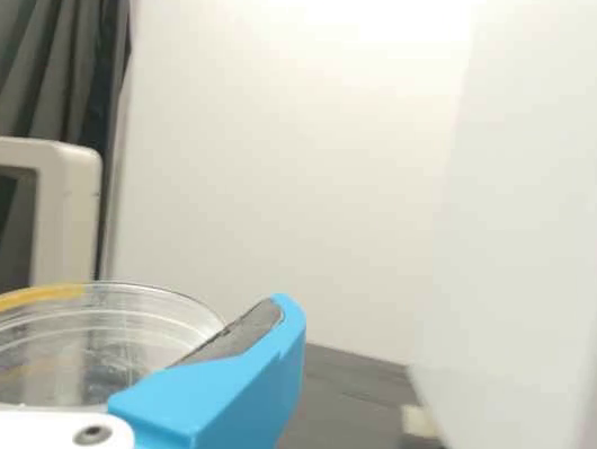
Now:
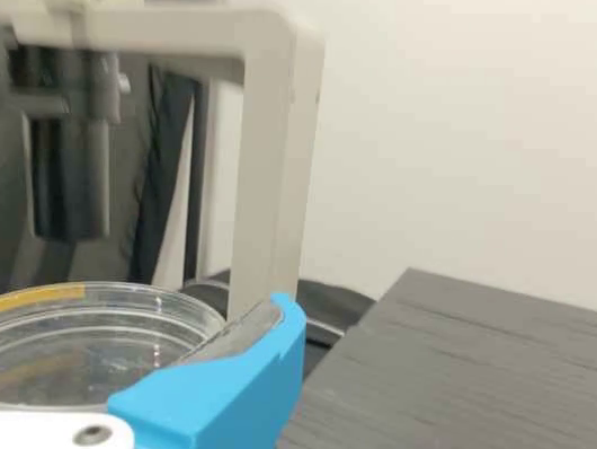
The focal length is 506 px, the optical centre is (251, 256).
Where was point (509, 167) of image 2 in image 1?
[348, 253]
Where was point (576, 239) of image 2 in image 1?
[401, 312]
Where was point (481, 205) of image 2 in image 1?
[329, 284]
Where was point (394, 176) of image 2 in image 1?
[261, 259]
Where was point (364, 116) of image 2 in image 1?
[236, 209]
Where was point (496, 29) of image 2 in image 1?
[331, 146]
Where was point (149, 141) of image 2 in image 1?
hidden
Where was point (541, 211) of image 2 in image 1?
[374, 289]
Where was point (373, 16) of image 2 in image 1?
[240, 131]
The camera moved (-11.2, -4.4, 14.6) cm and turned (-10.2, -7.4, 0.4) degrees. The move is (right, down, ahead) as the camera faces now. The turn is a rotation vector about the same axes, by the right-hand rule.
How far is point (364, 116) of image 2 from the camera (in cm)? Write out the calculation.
In image 1: (236, 209)
Lens distortion: small
With the camera's turn undone = (236, 209) rotated by (10.2, 7.4, -0.4) degrees = (302, 115)
Parallax in x = 302 - 364 = -62 px
Pixels from centre = 302 - 251 = 51 px
Depth = (focal length · move right - pixels from centre · move ahead) / parallax = (506 · (-11.2) - 51 · 14.6) / (-62) = (-5667.2 - 744.6) / (-62) = -6411.8 / (-62) = 103.4 cm
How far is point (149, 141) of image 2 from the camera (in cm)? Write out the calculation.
In image 1: hidden, so can't triangulate
Estimated depth ≈ 128.5 cm
